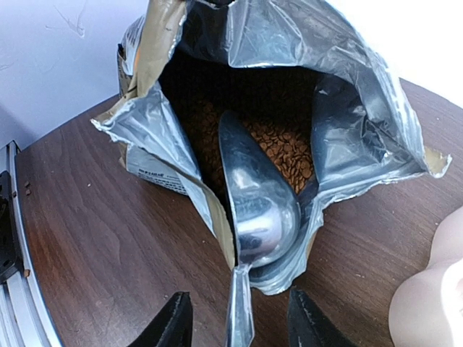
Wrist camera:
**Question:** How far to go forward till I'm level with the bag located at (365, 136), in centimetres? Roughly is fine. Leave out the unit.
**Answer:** 8

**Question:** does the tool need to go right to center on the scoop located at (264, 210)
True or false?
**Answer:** true

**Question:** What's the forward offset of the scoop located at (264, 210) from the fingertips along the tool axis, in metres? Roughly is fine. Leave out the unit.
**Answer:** 0.04

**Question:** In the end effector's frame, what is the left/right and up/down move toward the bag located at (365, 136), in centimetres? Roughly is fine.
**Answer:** 8 right, 5 up

